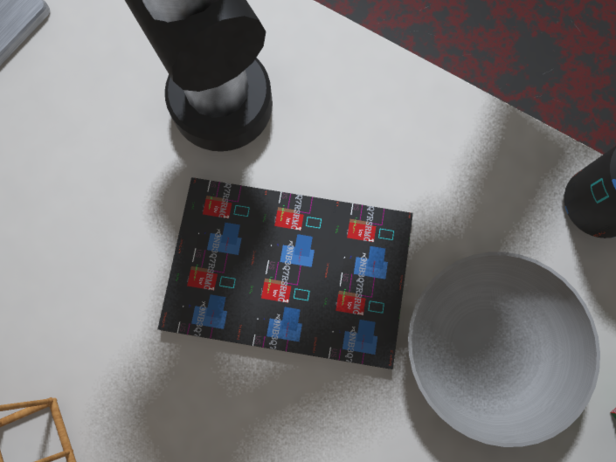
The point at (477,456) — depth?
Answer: 47.6 centimeters
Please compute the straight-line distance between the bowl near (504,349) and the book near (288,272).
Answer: 20.4 centimeters
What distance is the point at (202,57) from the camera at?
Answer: 38.8 centimeters
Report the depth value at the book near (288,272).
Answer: 50.1 centimeters
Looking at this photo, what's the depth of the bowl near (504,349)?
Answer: 49.4 centimeters
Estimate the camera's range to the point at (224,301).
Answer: 49.5 centimeters
